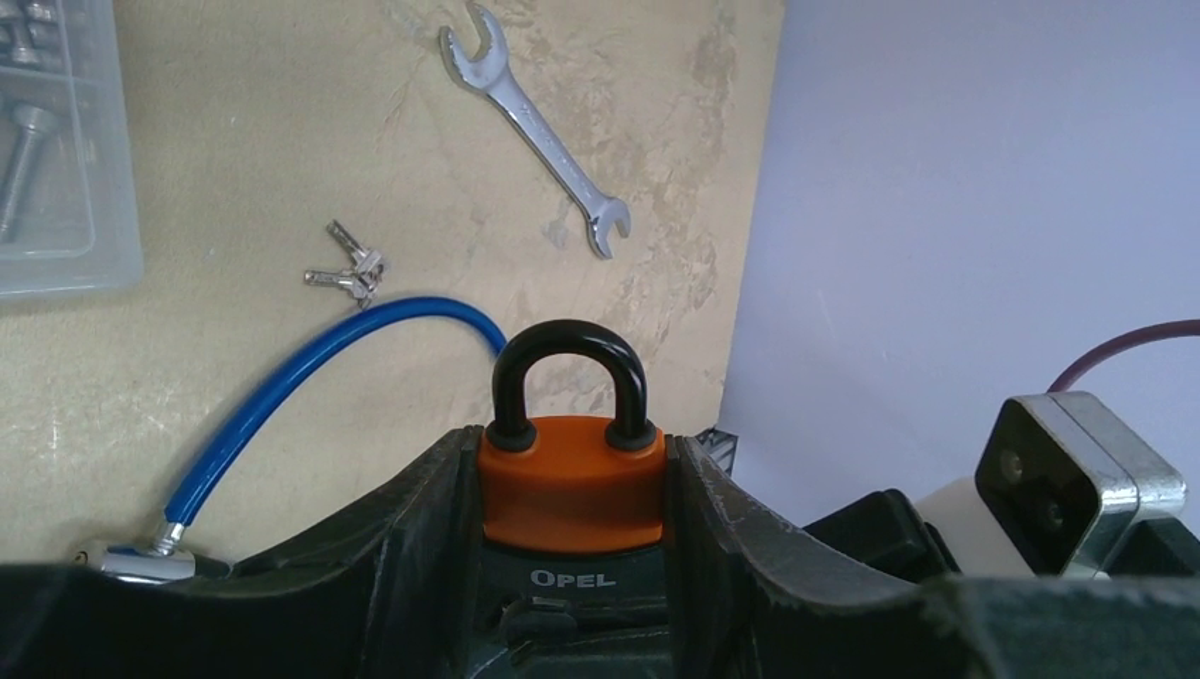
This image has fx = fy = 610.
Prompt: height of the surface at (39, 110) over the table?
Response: 2.1 centimeters.

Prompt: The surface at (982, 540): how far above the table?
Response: 30.0 centimeters.

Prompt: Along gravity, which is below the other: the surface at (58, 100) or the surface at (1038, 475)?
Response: The surface at (58, 100).

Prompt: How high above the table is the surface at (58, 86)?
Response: 3.2 centimeters.

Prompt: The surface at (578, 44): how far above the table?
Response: 0.0 centimeters.

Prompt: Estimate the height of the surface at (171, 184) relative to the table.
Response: 0.0 centimeters.

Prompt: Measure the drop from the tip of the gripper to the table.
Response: 21.3 centimeters.

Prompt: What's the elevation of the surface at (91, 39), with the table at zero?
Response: 3.9 centimeters.

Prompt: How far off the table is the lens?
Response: 29.4 centimeters.

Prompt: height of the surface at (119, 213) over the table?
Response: 4.1 centimeters.

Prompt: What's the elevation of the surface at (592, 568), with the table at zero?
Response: 23.2 centimeters.

